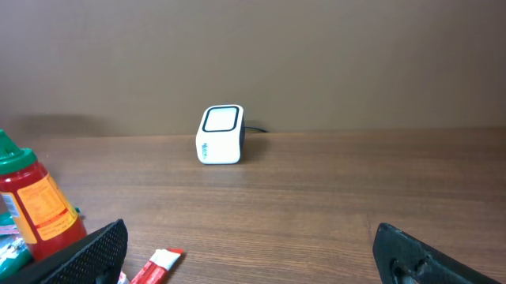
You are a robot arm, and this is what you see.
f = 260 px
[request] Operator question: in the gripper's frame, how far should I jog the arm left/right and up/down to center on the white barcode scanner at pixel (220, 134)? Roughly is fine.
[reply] 6 cm left, 13 cm down
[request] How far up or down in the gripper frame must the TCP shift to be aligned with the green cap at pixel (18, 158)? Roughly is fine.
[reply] 6 cm down
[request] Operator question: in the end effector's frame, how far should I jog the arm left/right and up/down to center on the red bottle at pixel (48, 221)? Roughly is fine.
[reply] 24 cm left, 14 cm down
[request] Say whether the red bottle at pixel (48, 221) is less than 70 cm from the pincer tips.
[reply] yes
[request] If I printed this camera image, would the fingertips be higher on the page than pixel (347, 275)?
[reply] yes
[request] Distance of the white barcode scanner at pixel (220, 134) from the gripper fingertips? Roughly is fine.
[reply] 42 cm
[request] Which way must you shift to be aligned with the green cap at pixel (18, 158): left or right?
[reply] left
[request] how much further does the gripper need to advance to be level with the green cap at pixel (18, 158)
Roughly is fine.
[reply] 17 cm
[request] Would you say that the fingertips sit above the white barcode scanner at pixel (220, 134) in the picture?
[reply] no
